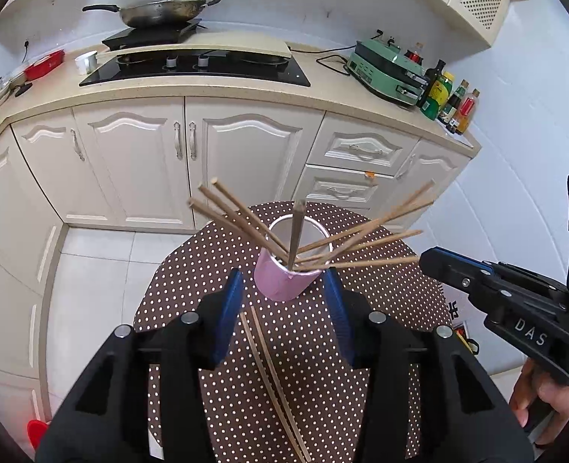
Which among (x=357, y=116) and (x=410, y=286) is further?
(x=357, y=116)

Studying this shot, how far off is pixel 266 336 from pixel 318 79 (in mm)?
753

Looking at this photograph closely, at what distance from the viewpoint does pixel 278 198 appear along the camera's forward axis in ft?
3.01

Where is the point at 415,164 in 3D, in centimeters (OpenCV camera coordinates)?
(54.0, -26.5, 82.1)

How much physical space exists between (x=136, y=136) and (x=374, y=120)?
0.74 m

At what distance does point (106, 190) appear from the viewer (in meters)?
0.72

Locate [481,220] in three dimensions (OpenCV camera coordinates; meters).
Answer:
(0.905, -0.029, 0.783)

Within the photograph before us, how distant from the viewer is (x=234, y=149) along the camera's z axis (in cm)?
68.2

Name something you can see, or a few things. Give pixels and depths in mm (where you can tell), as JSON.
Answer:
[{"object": "green appliance", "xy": [388, 72], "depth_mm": 619}, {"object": "pan", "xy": [158, 14]}, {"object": "black hob", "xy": [195, 66], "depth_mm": 515}]

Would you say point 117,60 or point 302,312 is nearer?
point 302,312

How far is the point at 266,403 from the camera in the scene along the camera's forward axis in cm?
24.1

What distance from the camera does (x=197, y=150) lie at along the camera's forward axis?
65.9cm

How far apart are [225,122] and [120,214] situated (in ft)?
2.23

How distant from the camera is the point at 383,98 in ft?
2.32

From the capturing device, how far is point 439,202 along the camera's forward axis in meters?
1.04

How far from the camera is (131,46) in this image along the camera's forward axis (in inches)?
16.13

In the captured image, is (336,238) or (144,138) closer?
(336,238)

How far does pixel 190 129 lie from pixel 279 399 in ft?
2.20
